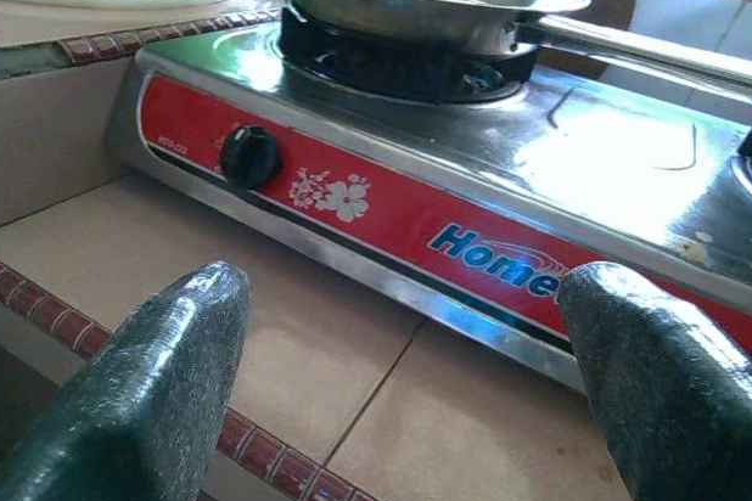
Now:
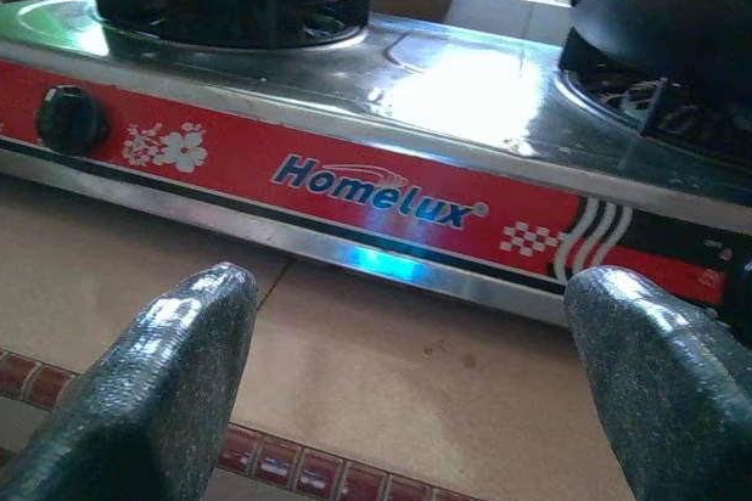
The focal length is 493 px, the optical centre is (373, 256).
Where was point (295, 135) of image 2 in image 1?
[459, 205]
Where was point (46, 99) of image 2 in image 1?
[235, 137]
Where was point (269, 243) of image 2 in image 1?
[415, 307]
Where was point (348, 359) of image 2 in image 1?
[478, 442]
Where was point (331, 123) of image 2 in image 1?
[498, 198]
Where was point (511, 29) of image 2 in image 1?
[675, 92]
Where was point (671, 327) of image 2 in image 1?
on the gripper
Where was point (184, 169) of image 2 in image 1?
[343, 218]
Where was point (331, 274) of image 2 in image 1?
[465, 342]
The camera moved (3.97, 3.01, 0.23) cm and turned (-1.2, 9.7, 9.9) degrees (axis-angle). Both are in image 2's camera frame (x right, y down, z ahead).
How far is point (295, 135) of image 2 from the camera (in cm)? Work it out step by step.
Match in image 1: (459, 205)
Lens distortion: small
Corrected for the turn = (459, 205) rotated by (1.2, -9.7, -9.9) degrees = (364, 189)
Disparity in x = 364 - 295 = 69 px
Pixels from centre = 364 - 373 = -9 px
Depth = (focal length · move right - pixels from centre · move ahead) / disparity = (493 · 3.97 - (-9) · 0.23) / 69 = (1957.21 - (-2.07)) / 69 = 1959.28 / 69 = 28.4 cm
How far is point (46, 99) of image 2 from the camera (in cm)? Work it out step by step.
Match in image 1: (235, 137)
Lens distortion: small
Corrected for the turn = (235, 137) rotated by (1.2, -9.7, -9.9) degrees = (118, 152)
Disparity in x = 118 - 46 = 72 px
Pixels from centre = 118 - 373 = -255 px
Depth = (focal length · move right - pixels from centre · move ahead) / disparity = (493 · 3.97 - (-255) · 0.23) / 72 = (1957.21 - (-58.65)) / 72 = 2015.86 / 72 = 28.0 cm
